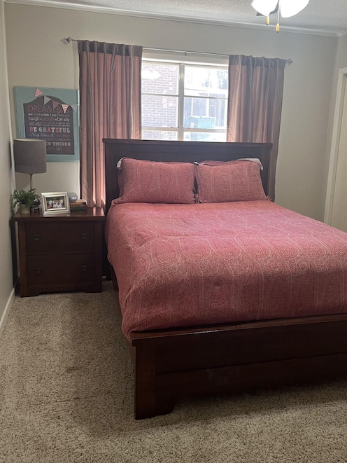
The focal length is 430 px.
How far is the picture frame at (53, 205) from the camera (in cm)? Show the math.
Opposite edges: (40, 204), (69, 204)
Physical span ≈ 23.6 cm
Apparent span = 69 - 40 = 29 px
Depth = focal length × physical span / apparent span = 430 × 23.6 / 29 = 349.9 cm
